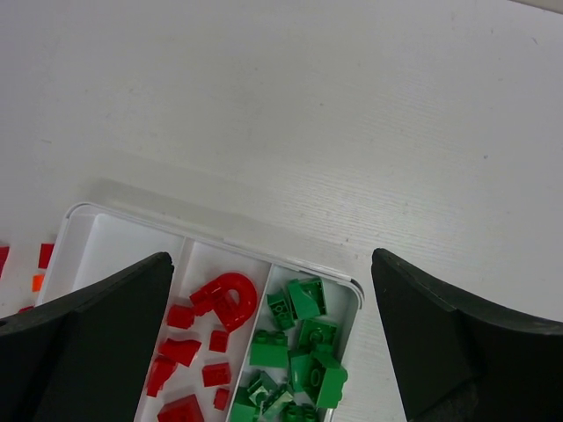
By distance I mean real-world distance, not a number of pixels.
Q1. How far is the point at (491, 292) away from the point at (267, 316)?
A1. The real-world distance between the point at (491, 292) and the point at (267, 316) is approximately 8.7 inches.

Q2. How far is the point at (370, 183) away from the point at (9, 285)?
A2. The real-world distance between the point at (370, 183) and the point at (9, 285) is approximately 14.5 inches.

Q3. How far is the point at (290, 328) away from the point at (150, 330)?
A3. The real-world distance between the point at (290, 328) and the point at (150, 330) is approximately 8.3 inches.

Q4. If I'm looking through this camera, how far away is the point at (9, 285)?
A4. The point at (9, 285) sits 13.2 inches from the camera.

